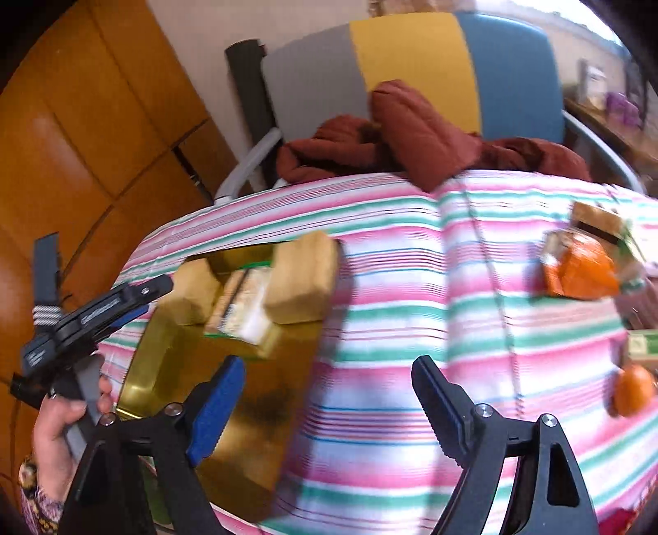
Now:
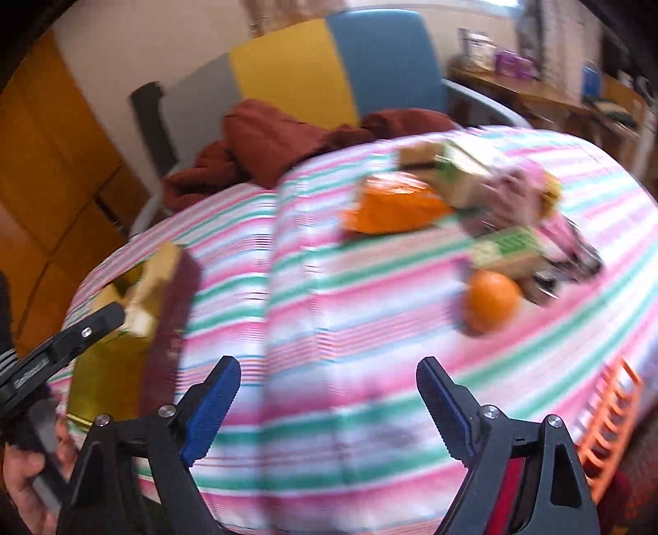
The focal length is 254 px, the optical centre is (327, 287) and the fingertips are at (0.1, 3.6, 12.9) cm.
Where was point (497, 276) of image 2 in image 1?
[646, 373]
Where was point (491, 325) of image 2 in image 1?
[630, 411]
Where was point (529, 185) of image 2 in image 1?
out of view
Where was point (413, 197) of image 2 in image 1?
[600, 270]
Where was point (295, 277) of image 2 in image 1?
[490, 325]
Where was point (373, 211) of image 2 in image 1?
[567, 273]
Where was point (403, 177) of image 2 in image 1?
[592, 244]
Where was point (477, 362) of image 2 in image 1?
[611, 439]
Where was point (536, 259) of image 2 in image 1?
out of view
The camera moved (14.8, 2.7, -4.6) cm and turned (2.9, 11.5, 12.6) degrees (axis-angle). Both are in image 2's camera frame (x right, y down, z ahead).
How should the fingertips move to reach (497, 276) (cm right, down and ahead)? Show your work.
Match in image 1: (646, 373)
Lens distortion: too large to triangulate
Depth by eye: about 16.7 cm
Right of the camera: about 13.4 cm
Down from the camera: about -0.9 cm
From the fingertips = (right, down, depth) - fingertips = (13.4, -0.9, 16.7) - (0.1, 3.6, 12.9) = (13.3, -4.5, 3.8) cm
Between the fingers? no
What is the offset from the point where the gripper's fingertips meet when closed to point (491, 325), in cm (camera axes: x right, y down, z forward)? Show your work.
Match in image 1: (630, 411)
Lens distortion: too large to triangulate
Depth by eye: about 16.9 cm
Right of the camera: about 12.9 cm
Down from the camera: about 3.0 cm
From the fingertips = (right, down, depth) - fingertips = (12.9, 3.0, 16.9) - (0.1, 3.6, 12.9) = (12.8, -0.6, 4.0) cm
Between the fingers? no
